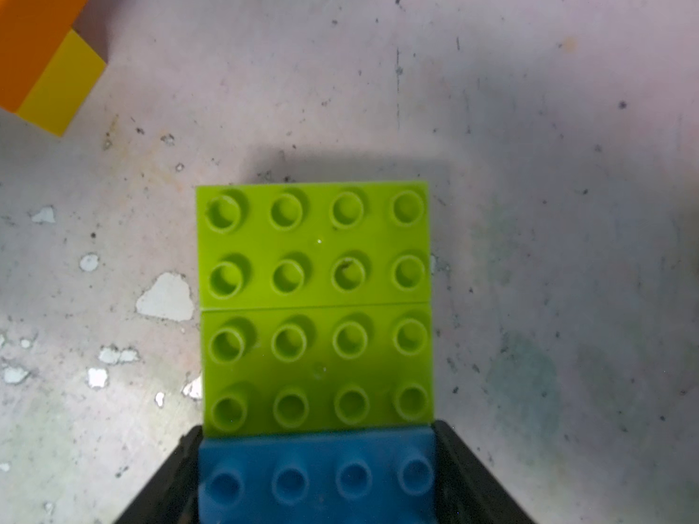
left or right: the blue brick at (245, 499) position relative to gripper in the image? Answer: left
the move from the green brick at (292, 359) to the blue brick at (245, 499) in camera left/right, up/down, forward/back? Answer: 1.1 centimeters to the left, then 3.1 centimeters down, then 0.1 centimeters forward
